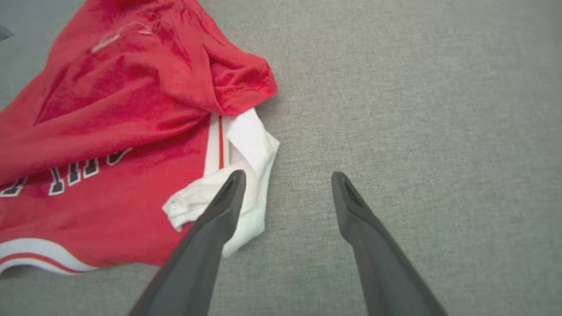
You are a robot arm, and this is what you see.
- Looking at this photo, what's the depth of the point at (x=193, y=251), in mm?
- approximately 66 mm
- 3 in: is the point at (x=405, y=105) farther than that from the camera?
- yes
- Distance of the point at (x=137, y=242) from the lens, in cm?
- approximately 13.9 cm
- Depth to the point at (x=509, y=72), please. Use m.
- approximately 0.157 m
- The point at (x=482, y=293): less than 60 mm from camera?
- no
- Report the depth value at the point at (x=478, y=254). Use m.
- approximately 0.120 m
